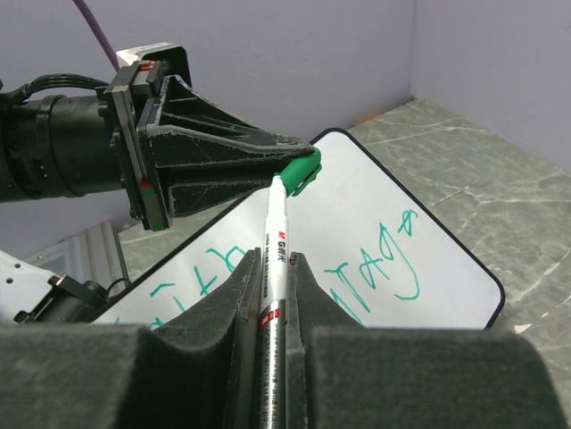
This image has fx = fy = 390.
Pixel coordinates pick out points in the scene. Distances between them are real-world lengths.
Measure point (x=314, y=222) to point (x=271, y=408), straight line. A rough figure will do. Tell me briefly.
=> Approximately 35 cm.
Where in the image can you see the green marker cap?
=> (x=299, y=172)
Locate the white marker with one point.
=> (x=275, y=223)
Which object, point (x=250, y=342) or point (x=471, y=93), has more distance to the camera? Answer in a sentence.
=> Point (x=471, y=93) is farther.
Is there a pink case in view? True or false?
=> false
